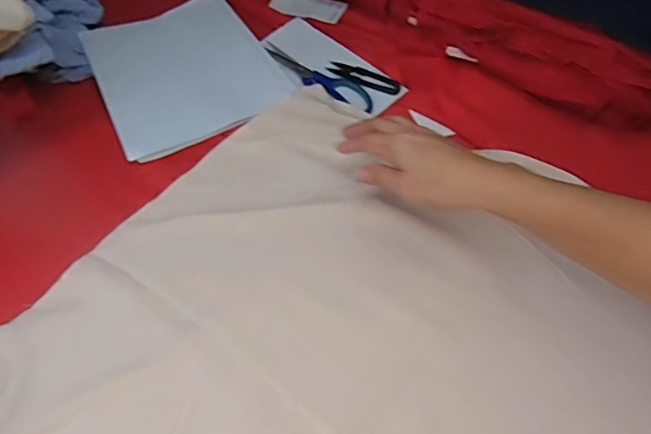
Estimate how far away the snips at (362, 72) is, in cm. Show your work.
Edges: (329, 62), (401, 87)
Physical size ≈ 9.5 cm
Apparent size = sqrt((401 - 329)^2 + (87 - 62)^2) = 76 px
Focal length ≈ 520 px
Distance = focal length * physical size / apparent size = 520 * 9.5 / 76 = 65.0 cm
